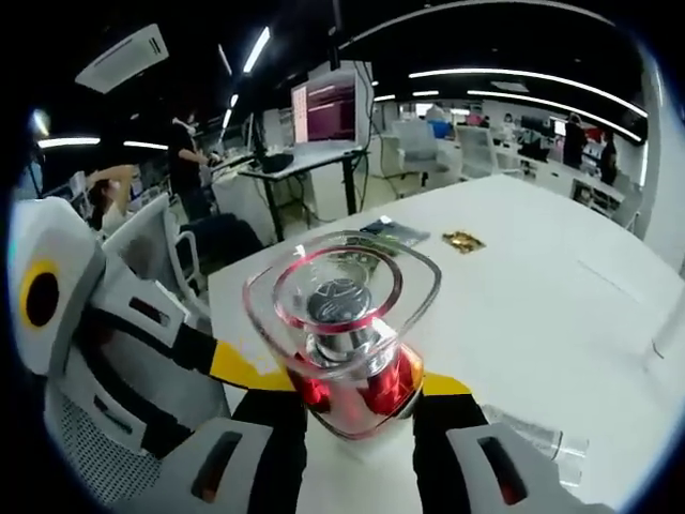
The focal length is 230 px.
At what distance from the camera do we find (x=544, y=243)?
34.2 centimetres

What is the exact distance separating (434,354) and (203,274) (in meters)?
1.283

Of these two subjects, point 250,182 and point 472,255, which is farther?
point 250,182

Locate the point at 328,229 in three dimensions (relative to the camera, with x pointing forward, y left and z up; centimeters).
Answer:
(44.6, 5.7, 7.7)

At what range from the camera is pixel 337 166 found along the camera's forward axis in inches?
71.11

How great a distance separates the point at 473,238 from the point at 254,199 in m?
1.512

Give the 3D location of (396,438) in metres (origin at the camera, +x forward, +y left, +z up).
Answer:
(0.140, -0.032, -0.134)

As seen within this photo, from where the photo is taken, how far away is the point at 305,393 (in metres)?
0.074

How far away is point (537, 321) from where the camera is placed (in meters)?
0.206

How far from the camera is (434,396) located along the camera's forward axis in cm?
7.6

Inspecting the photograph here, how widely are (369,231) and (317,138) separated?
421 mm

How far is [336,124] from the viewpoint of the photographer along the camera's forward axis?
53.4 centimetres

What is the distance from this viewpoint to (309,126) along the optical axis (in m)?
0.619

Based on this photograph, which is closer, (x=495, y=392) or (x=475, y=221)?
(x=495, y=392)

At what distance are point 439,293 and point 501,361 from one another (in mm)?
116

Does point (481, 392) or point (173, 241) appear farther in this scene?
point (173, 241)

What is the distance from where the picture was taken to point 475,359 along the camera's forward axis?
0.189m

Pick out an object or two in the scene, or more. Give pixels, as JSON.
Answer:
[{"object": "clear container", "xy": [524, 434]}, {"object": "bottle", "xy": [348, 321]}]
